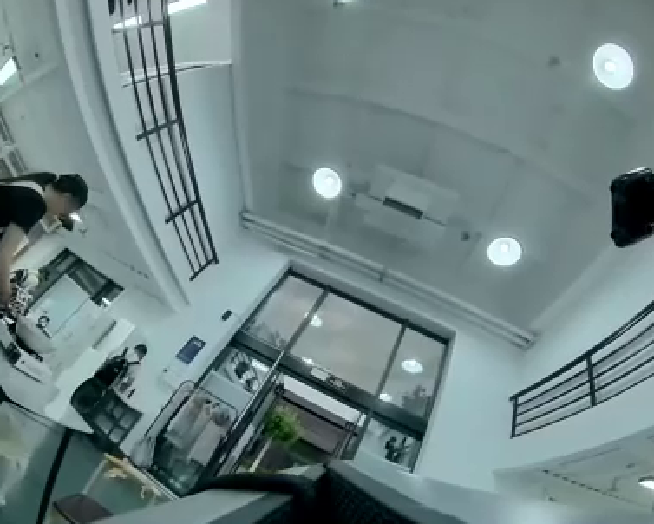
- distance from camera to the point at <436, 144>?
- 394 cm
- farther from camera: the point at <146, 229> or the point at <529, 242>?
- The point at <529, 242>
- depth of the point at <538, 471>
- 226 cm
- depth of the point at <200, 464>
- 250 cm
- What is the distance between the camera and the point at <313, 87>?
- 426 cm
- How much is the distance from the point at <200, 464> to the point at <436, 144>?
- 572 cm
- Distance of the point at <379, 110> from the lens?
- 406 cm
